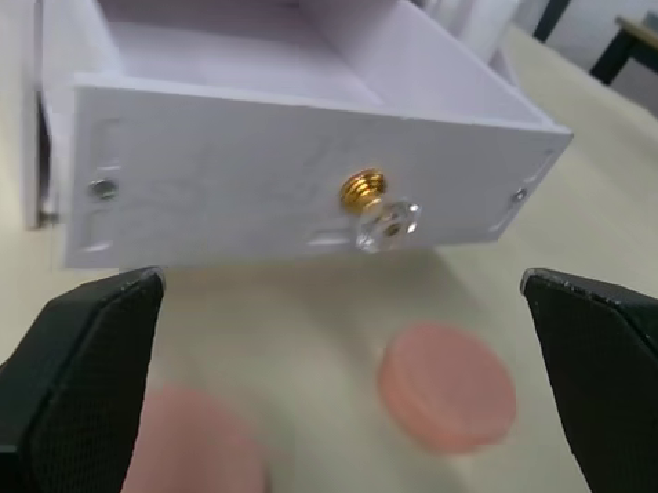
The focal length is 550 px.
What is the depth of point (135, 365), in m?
0.085
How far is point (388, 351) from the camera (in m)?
0.217
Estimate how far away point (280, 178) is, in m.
0.134
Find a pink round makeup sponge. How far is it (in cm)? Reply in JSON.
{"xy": [447, 391], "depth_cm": 20.4}
